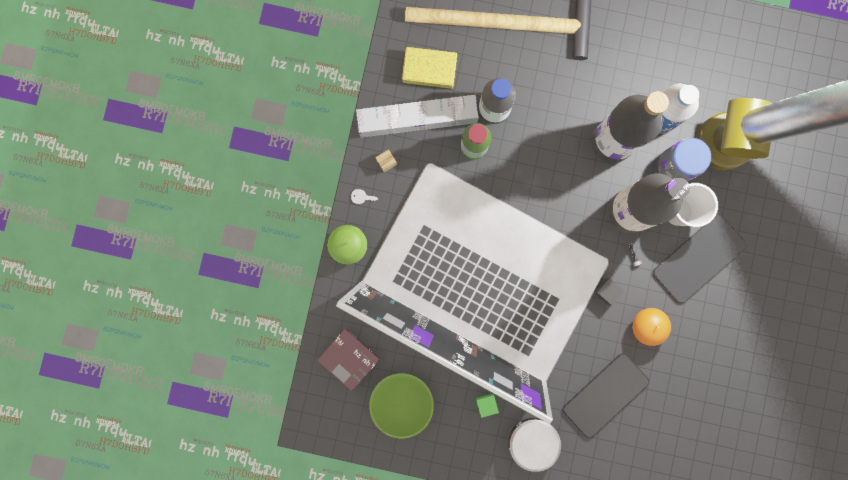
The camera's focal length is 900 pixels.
1. How far does the camera sit from the block located at (609, 291)? Give it in metres. Reply in plain English.
Roughly 1.51 m.
2. Which of the spot at pixel (586, 31) and the spot at pixel (224, 99) is the camera farther from? Reply in plain English.
My answer is the spot at pixel (224, 99).
3. I want to know how far the phone located at (605, 395) is from the camera. Give it in metres. Reply in plain English.
Somewhere near 1.52 m.
4. distance from camera to the jar located at (685, 159)? Give it in metres. Reply in plain English.
The camera is 1.46 m from the jar located at (685, 159).
5. the depth at the cup located at (697, 207)? Give it in metres. Reply in plain English.
The cup located at (697, 207) sits about 1.52 m away.
